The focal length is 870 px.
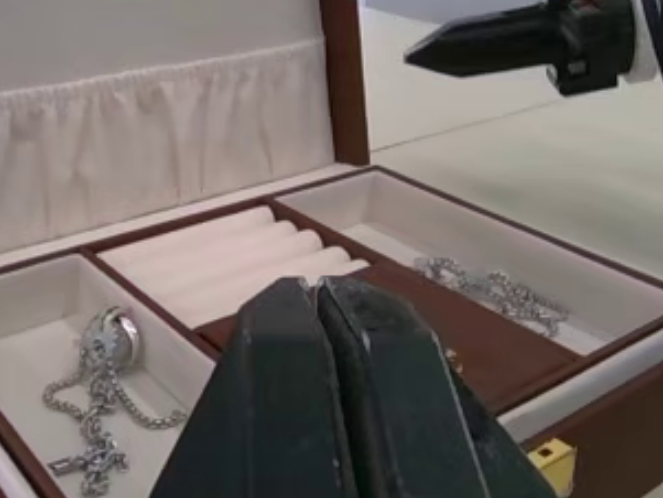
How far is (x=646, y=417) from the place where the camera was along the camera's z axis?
0.285m

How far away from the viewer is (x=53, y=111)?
0.328 metres

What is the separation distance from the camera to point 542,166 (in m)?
0.567

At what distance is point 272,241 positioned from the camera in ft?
1.151

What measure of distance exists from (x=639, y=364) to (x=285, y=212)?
15.4 centimetres

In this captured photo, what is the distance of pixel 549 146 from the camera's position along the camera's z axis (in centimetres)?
60.3

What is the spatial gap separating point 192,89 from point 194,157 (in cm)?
2.9

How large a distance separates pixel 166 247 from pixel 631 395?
0.172 meters

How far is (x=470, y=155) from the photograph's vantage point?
0.578m

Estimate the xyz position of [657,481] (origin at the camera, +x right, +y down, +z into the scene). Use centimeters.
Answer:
(10.8, 7.7, 30.4)

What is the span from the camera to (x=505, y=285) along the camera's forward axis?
34.2 cm

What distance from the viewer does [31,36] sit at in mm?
319

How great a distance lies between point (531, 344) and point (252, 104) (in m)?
0.171

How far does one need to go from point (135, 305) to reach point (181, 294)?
1.9 cm

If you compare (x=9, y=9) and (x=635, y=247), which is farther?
(x=635, y=247)

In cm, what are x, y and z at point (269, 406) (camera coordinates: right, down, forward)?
(-0.5, 1.3, 7.1)

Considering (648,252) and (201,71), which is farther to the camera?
(648,252)

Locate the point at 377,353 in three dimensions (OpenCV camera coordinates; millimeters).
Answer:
(4, 9, 78)

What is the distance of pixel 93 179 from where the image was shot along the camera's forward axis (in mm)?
344
